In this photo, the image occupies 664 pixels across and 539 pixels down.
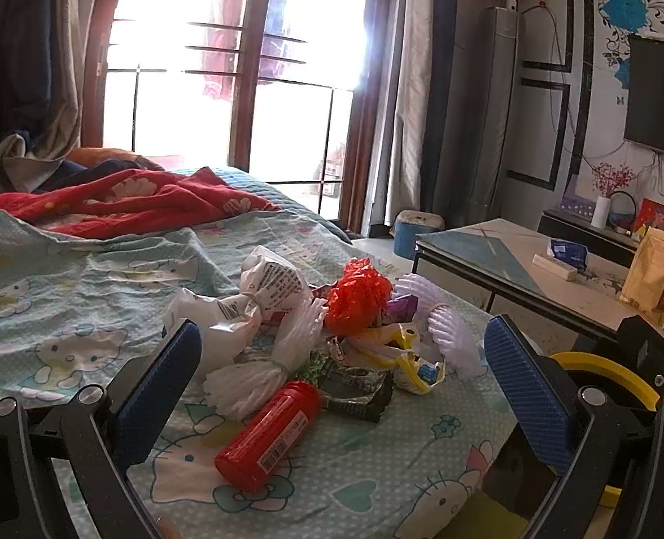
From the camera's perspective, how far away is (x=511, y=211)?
7.988 feet

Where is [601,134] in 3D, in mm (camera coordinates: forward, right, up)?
(1713, 1844, 860)

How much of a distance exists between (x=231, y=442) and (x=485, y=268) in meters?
0.918

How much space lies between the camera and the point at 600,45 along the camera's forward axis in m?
1.497

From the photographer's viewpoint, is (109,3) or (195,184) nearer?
(195,184)

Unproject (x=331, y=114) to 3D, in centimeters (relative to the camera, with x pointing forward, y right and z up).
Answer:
(203.2, -0.8, 96.5)

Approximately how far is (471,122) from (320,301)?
2.362 meters

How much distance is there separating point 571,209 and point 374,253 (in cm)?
140.9

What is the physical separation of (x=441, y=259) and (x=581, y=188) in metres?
1.716

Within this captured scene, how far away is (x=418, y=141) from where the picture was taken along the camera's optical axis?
1.965 meters

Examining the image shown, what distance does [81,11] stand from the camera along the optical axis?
0.861m

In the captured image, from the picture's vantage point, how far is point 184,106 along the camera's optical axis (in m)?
1.517

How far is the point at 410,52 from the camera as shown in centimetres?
176.3

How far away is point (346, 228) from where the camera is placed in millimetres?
2411

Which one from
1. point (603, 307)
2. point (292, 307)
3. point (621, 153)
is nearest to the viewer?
point (292, 307)

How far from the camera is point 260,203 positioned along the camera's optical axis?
675 millimetres

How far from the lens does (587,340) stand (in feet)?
2.359

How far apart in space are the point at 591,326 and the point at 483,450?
27.95 inches

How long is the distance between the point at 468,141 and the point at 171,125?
76.82 inches

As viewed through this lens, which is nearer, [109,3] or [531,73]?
[109,3]

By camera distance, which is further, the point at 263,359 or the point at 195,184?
the point at 195,184

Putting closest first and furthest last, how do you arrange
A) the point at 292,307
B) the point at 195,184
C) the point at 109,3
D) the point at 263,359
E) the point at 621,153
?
the point at 263,359 → the point at 292,307 → the point at 195,184 → the point at 109,3 → the point at 621,153

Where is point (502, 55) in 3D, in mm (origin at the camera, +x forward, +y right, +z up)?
(1866, 1197, 1459)
